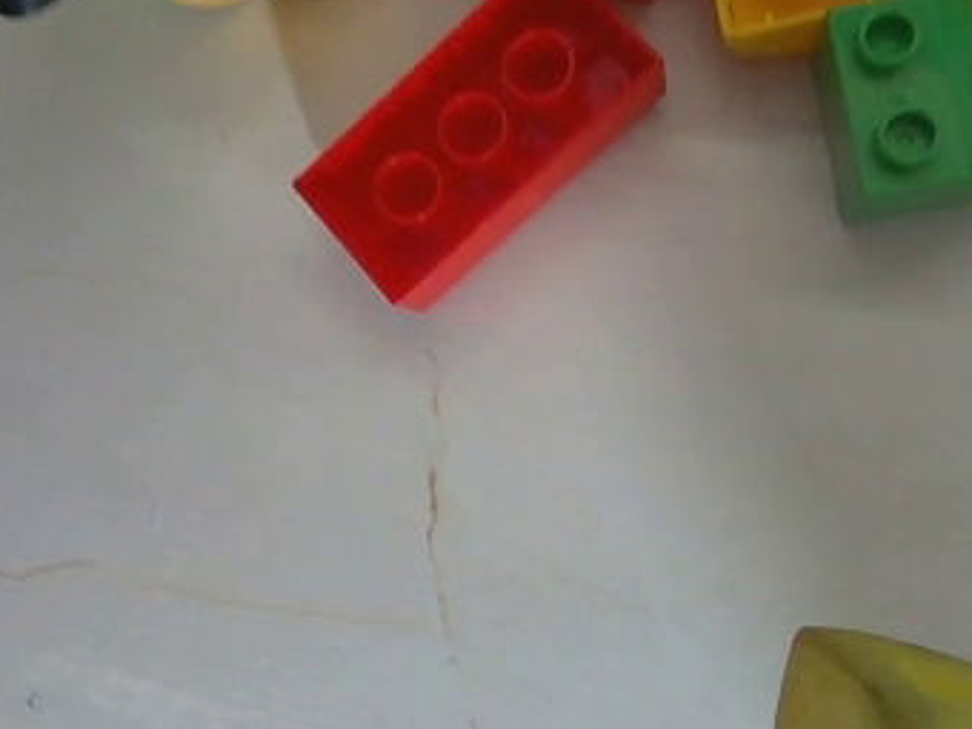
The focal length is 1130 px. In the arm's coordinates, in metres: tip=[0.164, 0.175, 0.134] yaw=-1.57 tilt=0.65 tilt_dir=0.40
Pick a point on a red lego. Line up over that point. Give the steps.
Red lego: pixel (484, 124)
Where the gripper would land: (562, 540)
Offset right in the image ≈ -0.010 m
Offset up in the image ≈ 0.075 m
Image right, in the arm's axes = (cos(yaw), sin(yaw)) = (cos(-1.57), sin(-1.57)) = (0.001, -1.000)
Image up, in the arm's axes = (-sin(yaw), cos(yaw)) = (1.000, 0.001)
Move = offset right * image right + offset up * image up = -0.010 * (0.001, -1.000) + 0.075 * (1.000, 0.001) = (0.075, 0.010) m
Target = tip + move = (0.164, 0.175) + (0.075, 0.010) = (0.239, 0.185) m
Distance to move = sqrt(0.075^2 + 0.010^2) = 0.076 m
Already lined up (within 0.02 m)? 0.076 >= 0.02, so no
